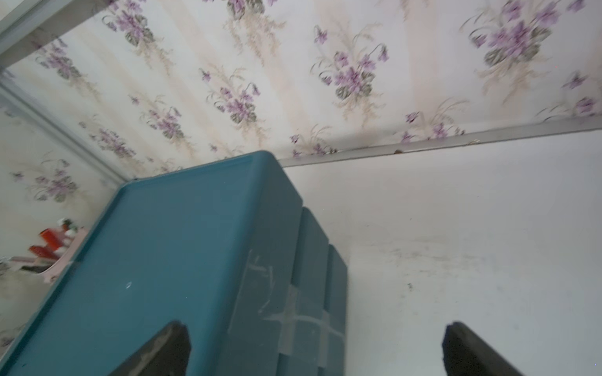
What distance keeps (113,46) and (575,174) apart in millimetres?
747

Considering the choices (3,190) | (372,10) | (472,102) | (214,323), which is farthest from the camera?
(3,190)

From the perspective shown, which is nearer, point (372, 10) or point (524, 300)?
point (524, 300)

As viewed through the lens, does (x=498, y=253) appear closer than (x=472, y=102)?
Yes

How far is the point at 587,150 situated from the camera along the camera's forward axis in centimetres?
32.3

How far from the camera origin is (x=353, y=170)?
0.464 meters

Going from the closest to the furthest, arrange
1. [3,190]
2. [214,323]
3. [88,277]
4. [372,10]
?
[214,323] < [88,277] < [372,10] < [3,190]

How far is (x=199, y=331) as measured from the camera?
0.153 meters

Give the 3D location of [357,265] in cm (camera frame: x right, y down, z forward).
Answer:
(7.8, 9.8, 36.0)

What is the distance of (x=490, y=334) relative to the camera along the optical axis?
26.1cm

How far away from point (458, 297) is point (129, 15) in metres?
0.623

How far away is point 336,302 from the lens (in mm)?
303

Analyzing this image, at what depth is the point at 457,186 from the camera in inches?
14.44

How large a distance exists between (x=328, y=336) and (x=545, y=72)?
44.0 centimetres

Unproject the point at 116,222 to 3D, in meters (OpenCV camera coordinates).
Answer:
(-0.182, 0.032, 0.266)

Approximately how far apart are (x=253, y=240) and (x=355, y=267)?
0.214 metres

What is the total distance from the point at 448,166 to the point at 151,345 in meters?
0.414

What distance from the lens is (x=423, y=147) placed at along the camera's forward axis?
44.8 centimetres

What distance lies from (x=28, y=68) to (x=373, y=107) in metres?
0.744

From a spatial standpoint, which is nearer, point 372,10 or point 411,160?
point 372,10

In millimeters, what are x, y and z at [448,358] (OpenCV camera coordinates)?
(53, 57, 93)

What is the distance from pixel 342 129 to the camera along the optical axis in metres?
0.501

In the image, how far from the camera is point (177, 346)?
0.091 meters
